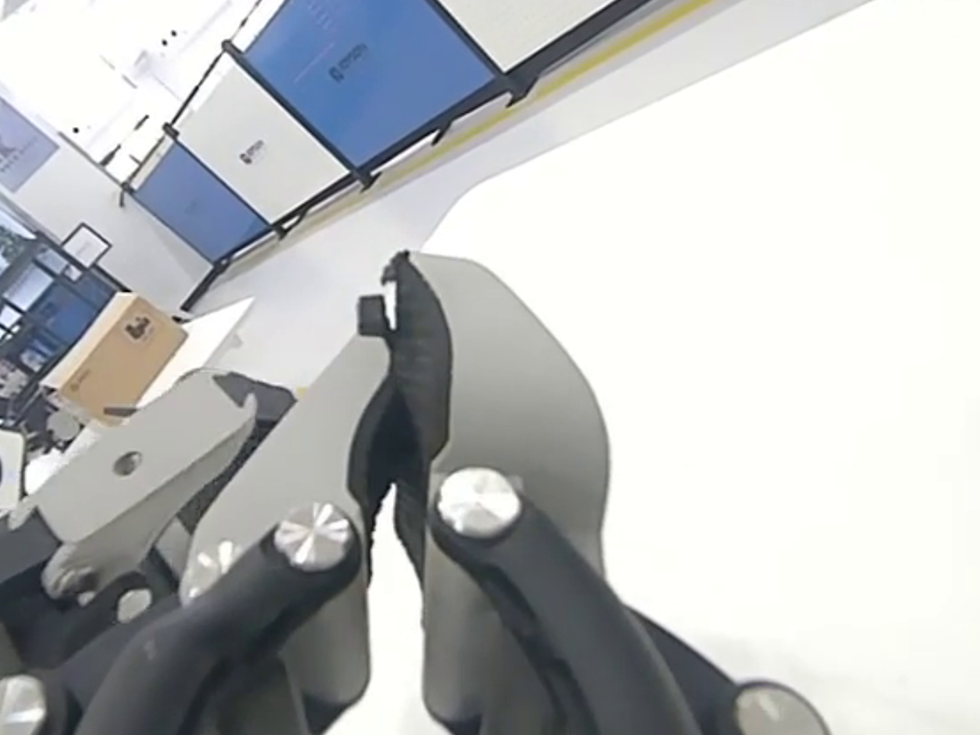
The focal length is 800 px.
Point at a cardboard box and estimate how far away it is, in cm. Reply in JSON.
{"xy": [119, 358], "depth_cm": 163.9}
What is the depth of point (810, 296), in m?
0.33
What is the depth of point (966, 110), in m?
0.33
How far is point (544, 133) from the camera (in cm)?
251.7
